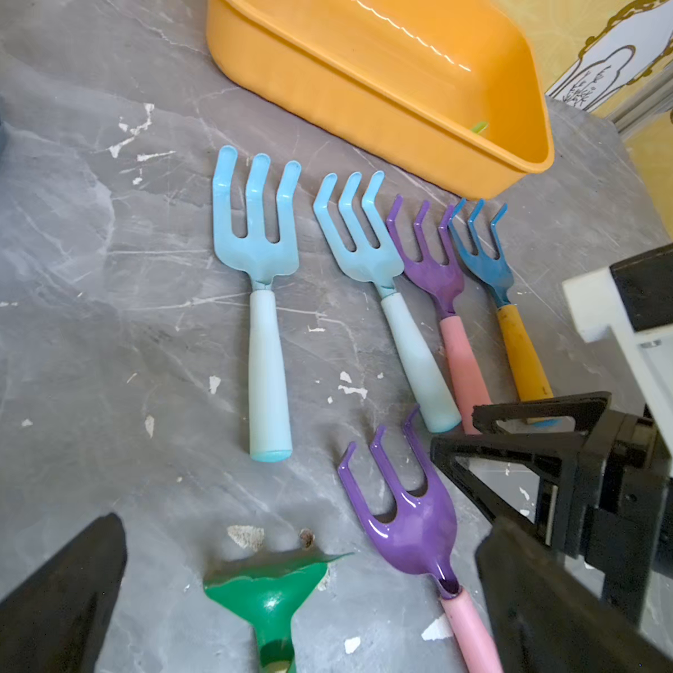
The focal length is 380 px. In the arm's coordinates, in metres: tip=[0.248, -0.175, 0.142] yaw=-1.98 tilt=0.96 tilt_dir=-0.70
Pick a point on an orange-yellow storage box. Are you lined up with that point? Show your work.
Orange-yellow storage box: pixel (343, 98)
Where the gripper would land if it went straight down: (204, 523)
Error right in the image ≈ 0.076 m
Error up in the image ≈ 0.299 m
Image right, in the arm's axes = (cos(yaw), sin(yaw)) = (cos(-1.98), sin(-1.98)) = (-0.398, -0.917)
Image up, in the arm's axes = (-sin(yaw), cos(yaw)) = (0.917, -0.398)
Move = error right × image right + error up × image up = 0.076 × (-0.398, -0.917) + 0.299 × (0.917, -0.398) = (0.244, -0.189) m
New position = tip + move = (0.248, -0.175) + (0.244, -0.189) = (0.492, -0.364) m
Length of the move = √(0.244² + (-0.189)²) = 0.309 m
Lined up (within 0.02 m)? 0.309 ≥ 0.02, so no
